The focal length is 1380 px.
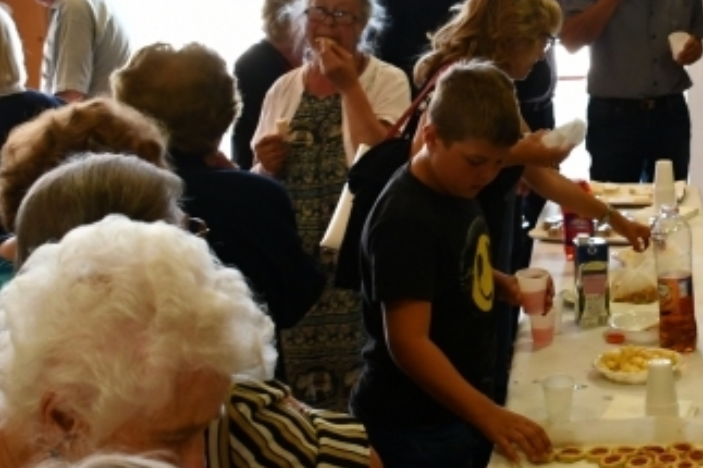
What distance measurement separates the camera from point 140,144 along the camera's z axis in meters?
2.40

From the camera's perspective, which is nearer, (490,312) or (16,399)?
(16,399)

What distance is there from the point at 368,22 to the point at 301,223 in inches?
24.1

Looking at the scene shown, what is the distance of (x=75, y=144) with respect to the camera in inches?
92.4

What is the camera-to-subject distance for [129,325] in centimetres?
154

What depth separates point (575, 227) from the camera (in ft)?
13.0

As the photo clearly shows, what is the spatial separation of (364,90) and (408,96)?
0.14 m

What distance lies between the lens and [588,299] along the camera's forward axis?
3.26 meters

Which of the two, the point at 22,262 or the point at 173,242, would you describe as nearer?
the point at 173,242

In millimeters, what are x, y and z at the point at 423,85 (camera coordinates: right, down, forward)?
(176, -361, 3358)

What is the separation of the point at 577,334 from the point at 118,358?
1.87 m

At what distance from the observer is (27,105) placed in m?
3.45

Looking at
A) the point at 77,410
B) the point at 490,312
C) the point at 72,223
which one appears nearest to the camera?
the point at 77,410

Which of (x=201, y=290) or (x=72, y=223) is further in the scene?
(x=72, y=223)

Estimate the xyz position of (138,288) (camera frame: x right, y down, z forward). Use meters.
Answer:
(-0.23, 0.06, 1.55)

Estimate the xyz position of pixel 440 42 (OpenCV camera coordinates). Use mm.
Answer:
(220, -473, 3390)

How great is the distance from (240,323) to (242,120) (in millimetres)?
2501

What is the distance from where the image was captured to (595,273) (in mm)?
3260

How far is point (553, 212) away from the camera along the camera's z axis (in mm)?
4525

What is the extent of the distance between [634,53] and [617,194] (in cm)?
87

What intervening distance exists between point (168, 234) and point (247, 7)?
5351 mm

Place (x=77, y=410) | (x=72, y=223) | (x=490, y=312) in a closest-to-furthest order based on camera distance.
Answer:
1. (x=77, y=410)
2. (x=72, y=223)
3. (x=490, y=312)

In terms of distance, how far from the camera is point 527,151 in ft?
10.9
